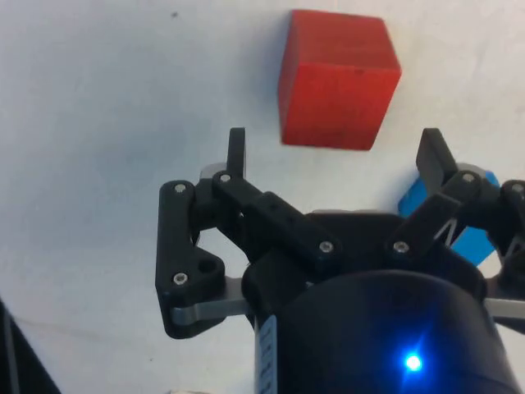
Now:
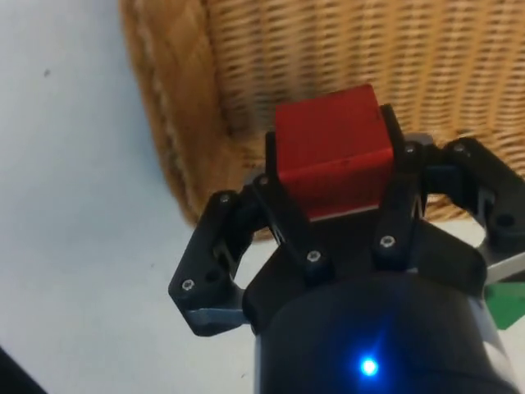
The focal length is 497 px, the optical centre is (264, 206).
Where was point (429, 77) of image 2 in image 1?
out of view
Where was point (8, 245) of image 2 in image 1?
out of view
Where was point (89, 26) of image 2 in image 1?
out of view
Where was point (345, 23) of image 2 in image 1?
out of view
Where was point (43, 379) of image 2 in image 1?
out of view
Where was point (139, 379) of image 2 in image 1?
[107, 246]
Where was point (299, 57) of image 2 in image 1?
out of view
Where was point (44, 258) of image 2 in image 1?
out of view
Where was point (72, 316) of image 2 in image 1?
[24, 103]
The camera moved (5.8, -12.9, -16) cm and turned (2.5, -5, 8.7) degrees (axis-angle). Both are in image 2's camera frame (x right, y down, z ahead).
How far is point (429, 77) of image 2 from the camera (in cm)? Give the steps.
In image 1: out of view, so can't triangulate
Depth by eye ~ 29.8 cm
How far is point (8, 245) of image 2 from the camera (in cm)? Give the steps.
In image 1: out of view, so can't triangulate
Depth by eye ~ 39.3 cm
